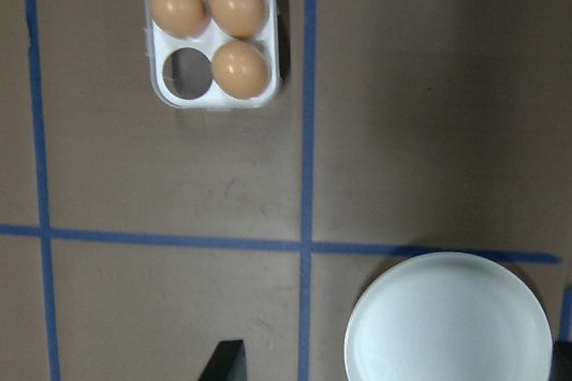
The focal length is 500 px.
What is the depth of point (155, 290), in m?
0.46
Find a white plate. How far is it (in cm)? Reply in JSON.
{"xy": [446, 349], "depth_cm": 45.7}
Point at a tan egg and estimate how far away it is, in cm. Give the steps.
Pixel: (239, 67)
Endpoints: (219, 48), (262, 92)
Apparent size = sqrt((262 - 219)**2 + (92 - 48)**2) = 62 px
True size ~ 4.5 cm
Distance = focal length * true size / apparent size = 500 * 4.5 / 62 = 36.3 cm
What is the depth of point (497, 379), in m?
0.46
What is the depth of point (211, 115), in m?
0.43
